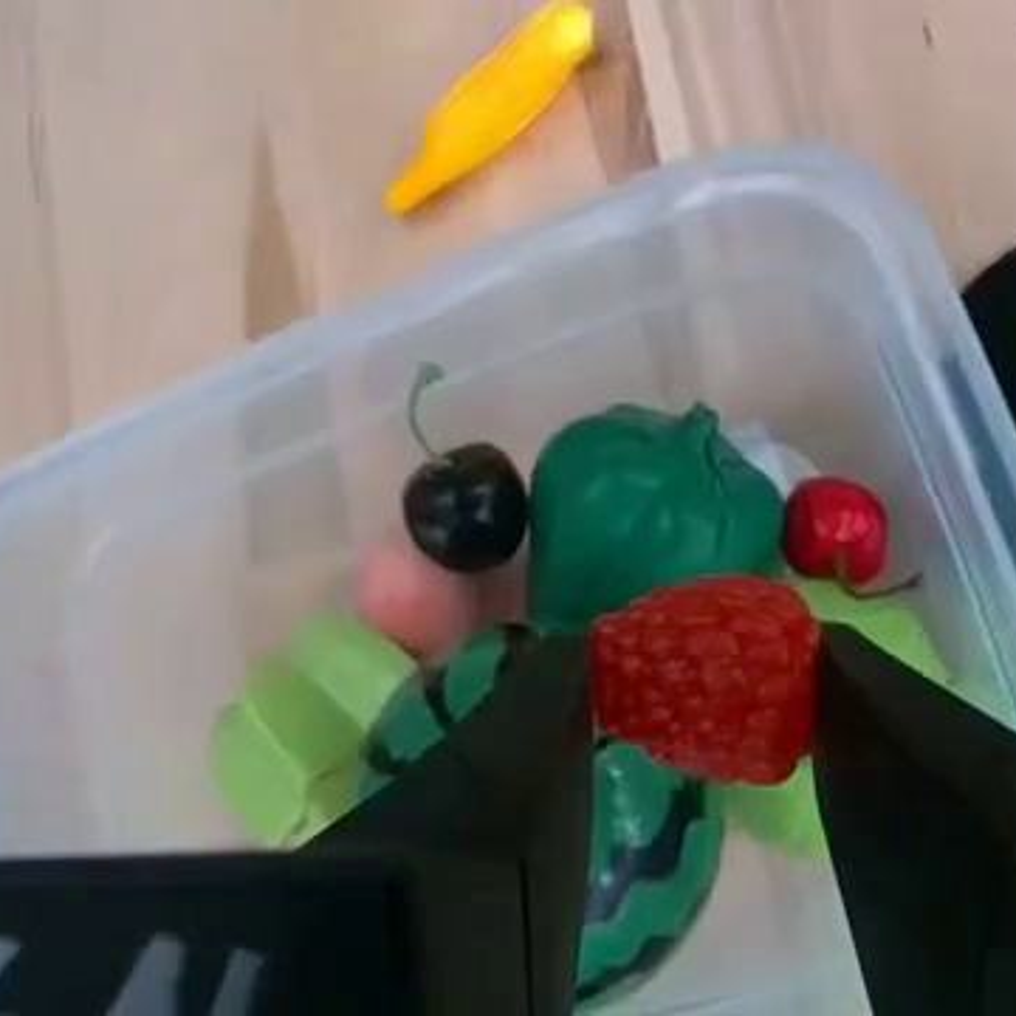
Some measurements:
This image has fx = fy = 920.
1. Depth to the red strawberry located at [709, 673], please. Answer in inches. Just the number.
3.8
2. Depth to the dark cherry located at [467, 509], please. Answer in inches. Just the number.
6.5
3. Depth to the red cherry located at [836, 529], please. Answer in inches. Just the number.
6.1
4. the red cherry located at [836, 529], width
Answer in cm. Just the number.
1.7
